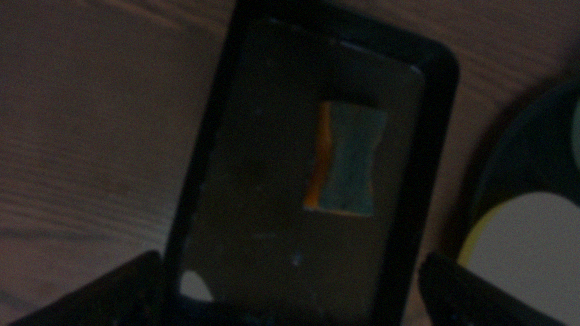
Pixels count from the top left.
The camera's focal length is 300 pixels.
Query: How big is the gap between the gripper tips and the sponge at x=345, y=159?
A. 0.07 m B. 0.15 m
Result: B. 0.15 m
